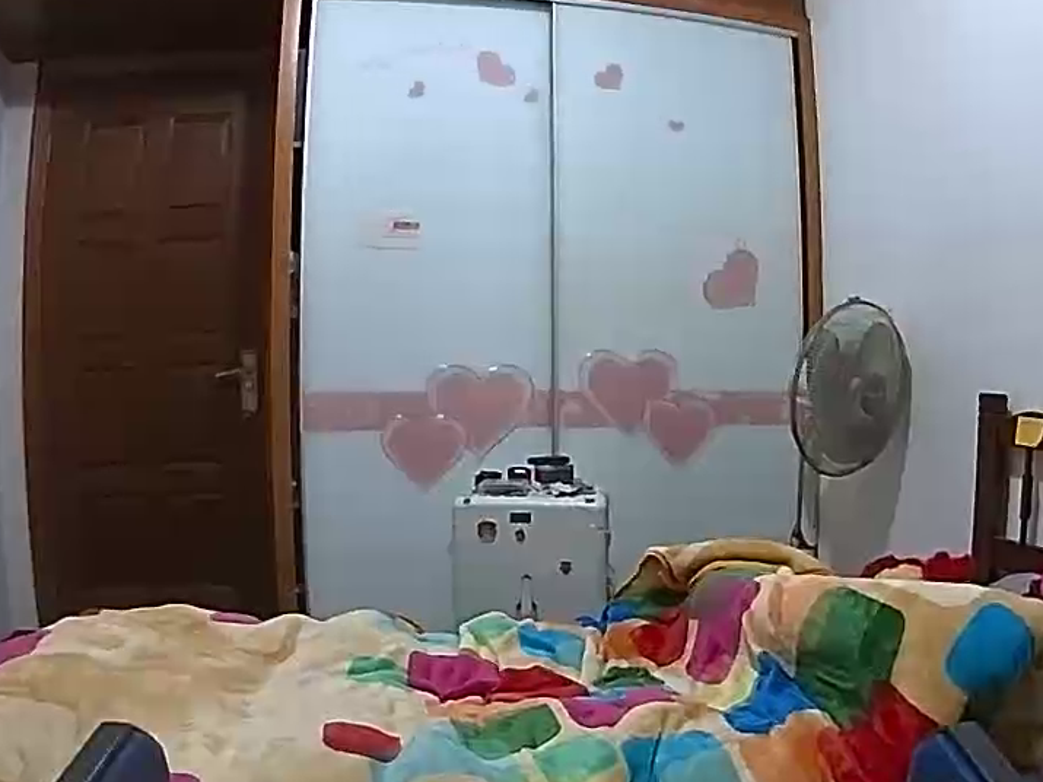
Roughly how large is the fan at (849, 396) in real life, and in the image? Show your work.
Actual size: about 42.9 cm
Edges: (849, 298), (849, 474)
Apparent size = 474 - 298 = 176 px
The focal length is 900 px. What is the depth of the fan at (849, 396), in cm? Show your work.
Distance from the camera = focal length * actual size / apparent size = 900 * 42.9 / 176 = 219.4 cm
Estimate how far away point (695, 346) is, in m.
2.506
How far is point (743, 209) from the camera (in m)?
2.510
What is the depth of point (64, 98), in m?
2.575
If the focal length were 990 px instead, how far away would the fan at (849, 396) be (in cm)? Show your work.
Distance from the camera = focal length * actual size / apparent size = 990 * 42.9 / 176 = 241.3 cm
